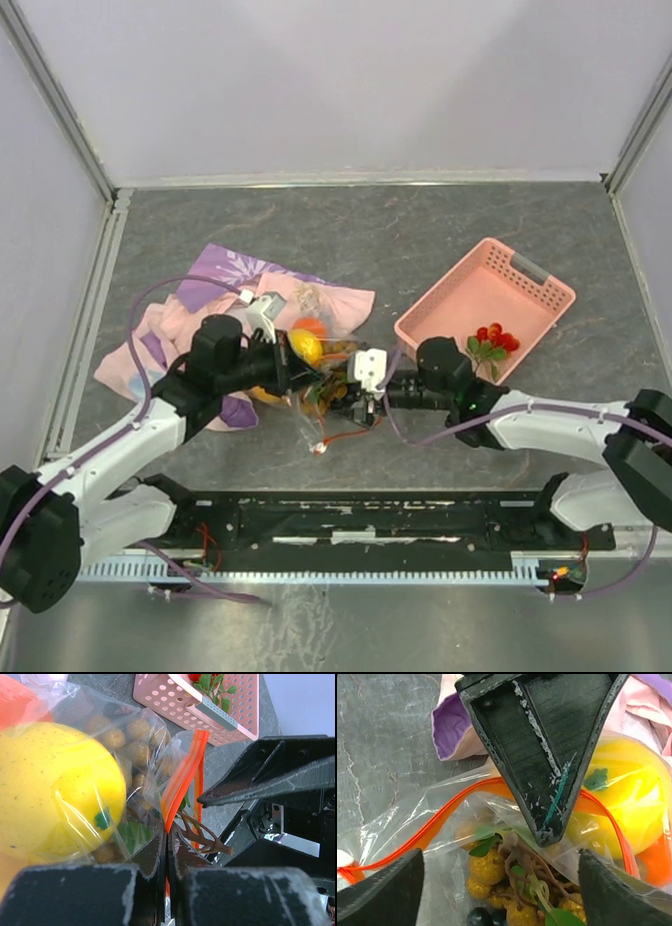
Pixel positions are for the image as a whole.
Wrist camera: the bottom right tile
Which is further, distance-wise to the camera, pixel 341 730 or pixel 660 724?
pixel 660 724

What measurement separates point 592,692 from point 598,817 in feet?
0.195

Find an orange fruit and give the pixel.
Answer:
[658, 859]

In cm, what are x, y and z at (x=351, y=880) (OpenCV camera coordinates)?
(-7.8, 4.1, 17.0)

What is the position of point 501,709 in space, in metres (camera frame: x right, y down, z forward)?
(-0.001, -0.040, 0.151)

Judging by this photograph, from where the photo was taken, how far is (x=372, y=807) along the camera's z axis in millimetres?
293

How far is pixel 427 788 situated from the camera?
8.33 inches

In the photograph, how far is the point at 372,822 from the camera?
28.5 centimetres

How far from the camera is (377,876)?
10.8cm

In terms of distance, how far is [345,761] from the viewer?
31.0 cm

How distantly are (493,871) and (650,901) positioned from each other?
0.145 metres

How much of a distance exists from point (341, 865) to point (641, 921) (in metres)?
0.149

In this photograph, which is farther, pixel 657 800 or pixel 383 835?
pixel 383 835

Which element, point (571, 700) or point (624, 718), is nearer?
point (571, 700)

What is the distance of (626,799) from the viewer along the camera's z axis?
7.53 inches

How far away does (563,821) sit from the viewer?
6.25 inches

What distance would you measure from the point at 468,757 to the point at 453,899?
14.0cm

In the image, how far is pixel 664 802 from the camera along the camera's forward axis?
197mm
